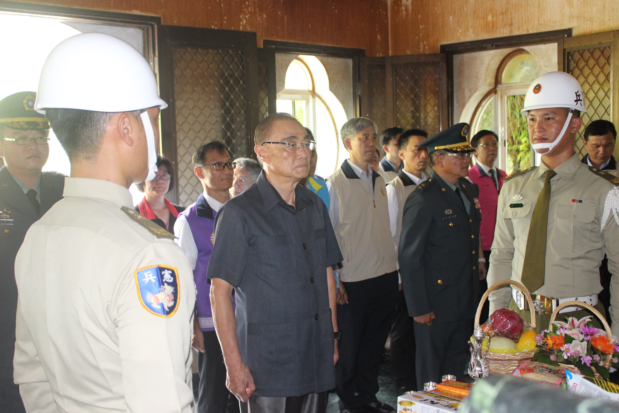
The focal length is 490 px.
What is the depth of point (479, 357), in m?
1.633
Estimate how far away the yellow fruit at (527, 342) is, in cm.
164.9
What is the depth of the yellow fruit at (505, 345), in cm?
162.7
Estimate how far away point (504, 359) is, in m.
1.607
